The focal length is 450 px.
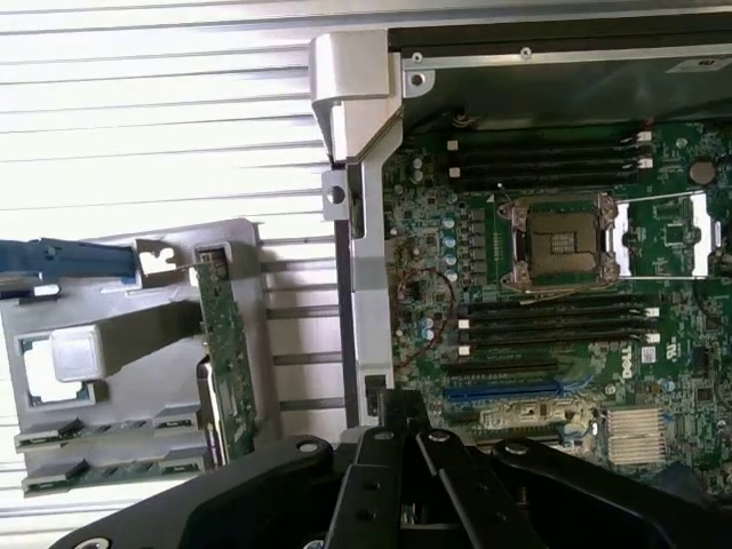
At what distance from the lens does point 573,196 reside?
1.178 feet

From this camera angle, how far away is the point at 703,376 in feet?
1.206

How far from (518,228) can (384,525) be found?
12.54 inches

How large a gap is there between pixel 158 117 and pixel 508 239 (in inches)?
11.95

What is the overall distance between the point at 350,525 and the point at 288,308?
310 mm

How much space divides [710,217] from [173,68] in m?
0.420

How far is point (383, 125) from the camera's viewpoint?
0.691 ft

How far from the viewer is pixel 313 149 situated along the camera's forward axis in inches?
14.56

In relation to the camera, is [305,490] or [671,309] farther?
[671,309]

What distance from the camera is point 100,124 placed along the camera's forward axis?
36.9 centimetres

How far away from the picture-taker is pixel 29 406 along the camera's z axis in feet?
1.175

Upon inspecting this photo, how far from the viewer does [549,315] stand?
1.186 ft

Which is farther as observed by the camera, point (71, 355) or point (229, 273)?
point (229, 273)

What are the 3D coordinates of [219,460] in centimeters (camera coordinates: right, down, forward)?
(-9.8, 12.1, 29.9)

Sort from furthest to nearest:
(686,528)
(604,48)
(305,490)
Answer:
(604,48)
(305,490)
(686,528)

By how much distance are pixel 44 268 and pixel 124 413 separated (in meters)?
0.179

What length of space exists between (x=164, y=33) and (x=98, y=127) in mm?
94

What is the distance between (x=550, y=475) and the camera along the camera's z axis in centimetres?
9.4

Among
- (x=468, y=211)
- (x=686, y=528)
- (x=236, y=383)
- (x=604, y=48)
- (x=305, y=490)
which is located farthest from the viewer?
(x=468, y=211)

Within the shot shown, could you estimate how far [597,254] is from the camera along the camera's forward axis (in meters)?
0.359

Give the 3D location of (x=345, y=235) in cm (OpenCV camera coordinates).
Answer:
(-1.5, -3.5, 35.2)

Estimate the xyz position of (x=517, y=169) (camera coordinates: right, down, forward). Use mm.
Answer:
(120, -87, 356)

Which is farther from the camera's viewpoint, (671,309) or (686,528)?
(671,309)
